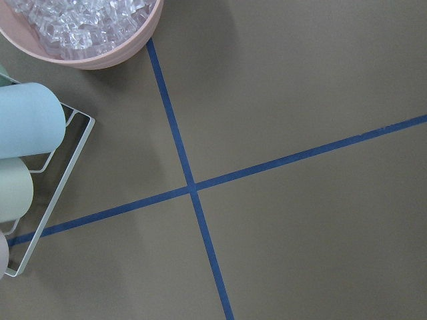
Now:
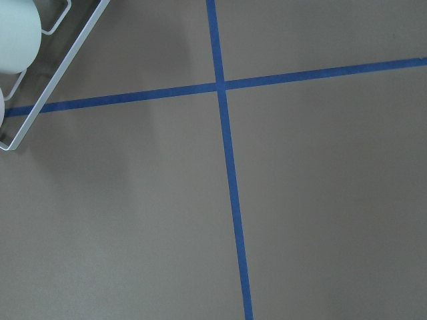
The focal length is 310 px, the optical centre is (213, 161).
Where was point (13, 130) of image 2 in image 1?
[19, 256]
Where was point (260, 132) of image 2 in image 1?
[233, 222]
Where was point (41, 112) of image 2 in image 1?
[42, 236]
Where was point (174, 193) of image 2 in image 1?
[166, 290]
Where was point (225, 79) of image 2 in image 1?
[195, 182]
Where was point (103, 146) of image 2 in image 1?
[98, 257]
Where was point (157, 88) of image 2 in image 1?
[138, 199]
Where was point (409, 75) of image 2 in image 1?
[353, 150]
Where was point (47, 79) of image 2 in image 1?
[44, 207]
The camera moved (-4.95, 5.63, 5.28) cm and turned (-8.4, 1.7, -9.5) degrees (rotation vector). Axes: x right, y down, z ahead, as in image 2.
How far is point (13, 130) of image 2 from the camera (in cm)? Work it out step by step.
In image 1: (19, 256)
Lens distortion: small
With the camera's turn undone = (19, 256) rotated by (8.4, -1.7, 9.5) degrees = (2, 176)
Parallax in y = 176 − 130 = 46 px
Pixels from centre = 176 − 161 = 15 px
Depth = (focal length × move down − pixels from centre × move ahead) ÷ parallax = (310 × 5.63 − 15 × 5.28) ÷ 46 = (1745.3 − 79.2) ÷ 46 = 1666.1 ÷ 46 = 36.2 cm
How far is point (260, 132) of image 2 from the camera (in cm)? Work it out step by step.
In image 1: (233, 222)
Lens distortion: small
With the camera's turn undone = (233, 222) rotated by (8.4, -1.7, 9.5) degrees = (217, 178)
Parallax in y = 178 − 132 = 46 px
Pixels from centre = 178 − 161 = 17 px
Depth = (focal length × move down − pixels from centre × move ahead) ÷ parallax = (310 × 5.63 − 17 × 5.28) ÷ 46 = (1745.3 − 89.76) ÷ 46 = 1655.54 ÷ 46 = 36.0 cm
